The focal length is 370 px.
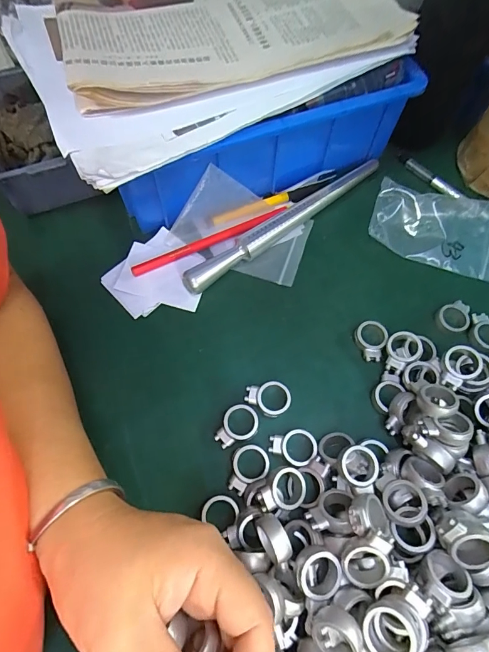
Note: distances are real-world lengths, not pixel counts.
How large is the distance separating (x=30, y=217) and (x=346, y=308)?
31.7 centimetres

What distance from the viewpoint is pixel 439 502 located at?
0.764ft

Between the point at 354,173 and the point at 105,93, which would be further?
the point at 354,173

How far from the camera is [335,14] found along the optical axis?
0.32 meters

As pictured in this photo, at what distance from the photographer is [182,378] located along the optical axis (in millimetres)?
295

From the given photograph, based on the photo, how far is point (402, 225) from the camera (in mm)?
358

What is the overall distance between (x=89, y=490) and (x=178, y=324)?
0.15 meters

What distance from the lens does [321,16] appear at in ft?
1.05

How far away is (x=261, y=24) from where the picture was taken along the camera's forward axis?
1.053 ft

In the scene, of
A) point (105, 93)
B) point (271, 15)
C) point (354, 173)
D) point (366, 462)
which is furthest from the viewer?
point (354, 173)

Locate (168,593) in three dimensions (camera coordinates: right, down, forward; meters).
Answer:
(-0.032, 0.113, 0.159)

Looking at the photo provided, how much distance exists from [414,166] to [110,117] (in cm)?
29.8

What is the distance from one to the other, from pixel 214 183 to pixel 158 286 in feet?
0.33

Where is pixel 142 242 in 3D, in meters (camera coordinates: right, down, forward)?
(-0.094, -0.077, 0.346)

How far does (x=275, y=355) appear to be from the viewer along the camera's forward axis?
0.30 meters

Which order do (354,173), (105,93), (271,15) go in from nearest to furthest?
(105,93) < (271,15) < (354,173)

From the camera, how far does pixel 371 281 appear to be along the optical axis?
0.34 meters

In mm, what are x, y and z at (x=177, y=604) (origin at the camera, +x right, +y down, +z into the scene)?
(-28, 119, 160)

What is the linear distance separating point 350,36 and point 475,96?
0.14 metres

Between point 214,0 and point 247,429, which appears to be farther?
point 214,0

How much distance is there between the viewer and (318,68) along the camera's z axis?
303 mm

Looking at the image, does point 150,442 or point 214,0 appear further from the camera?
point 214,0

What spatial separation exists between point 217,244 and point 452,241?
0.704ft
